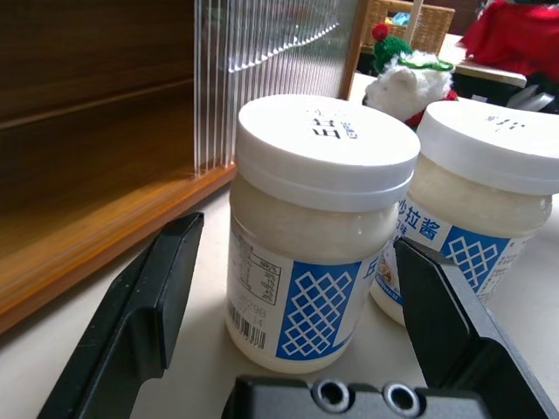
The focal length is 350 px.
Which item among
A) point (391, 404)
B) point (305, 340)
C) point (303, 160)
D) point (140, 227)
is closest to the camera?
point (391, 404)

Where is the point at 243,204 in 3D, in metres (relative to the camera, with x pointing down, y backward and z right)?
(-0.002, -0.100, -0.010)

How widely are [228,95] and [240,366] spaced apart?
14.5 centimetres

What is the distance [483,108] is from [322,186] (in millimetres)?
99

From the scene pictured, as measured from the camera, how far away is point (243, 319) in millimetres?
119

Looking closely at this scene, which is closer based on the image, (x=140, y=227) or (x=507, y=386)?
(x=507, y=386)

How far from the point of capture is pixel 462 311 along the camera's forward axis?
7.4 cm

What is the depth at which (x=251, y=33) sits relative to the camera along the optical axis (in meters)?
0.198

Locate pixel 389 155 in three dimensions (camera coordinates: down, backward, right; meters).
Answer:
(-0.014, -0.088, 0.028)

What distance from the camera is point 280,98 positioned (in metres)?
0.117

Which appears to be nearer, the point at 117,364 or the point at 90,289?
the point at 117,364

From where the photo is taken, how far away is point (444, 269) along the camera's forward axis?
0.292 ft

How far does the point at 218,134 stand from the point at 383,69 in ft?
0.526

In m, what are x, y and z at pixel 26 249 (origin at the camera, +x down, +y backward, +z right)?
(0.017, -0.154, -0.114)

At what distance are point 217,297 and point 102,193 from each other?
105 millimetres

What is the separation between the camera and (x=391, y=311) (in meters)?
0.149

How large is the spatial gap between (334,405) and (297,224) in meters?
0.045

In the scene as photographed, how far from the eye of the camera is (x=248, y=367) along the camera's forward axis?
0.414ft

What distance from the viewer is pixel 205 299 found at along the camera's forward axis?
5.77 inches

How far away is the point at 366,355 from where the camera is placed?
0.442 feet

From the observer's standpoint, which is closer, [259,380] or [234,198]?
[259,380]

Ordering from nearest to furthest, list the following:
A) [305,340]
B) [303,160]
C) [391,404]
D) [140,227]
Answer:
1. [391,404]
2. [303,160]
3. [305,340]
4. [140,227]

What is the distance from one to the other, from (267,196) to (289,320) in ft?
0.140
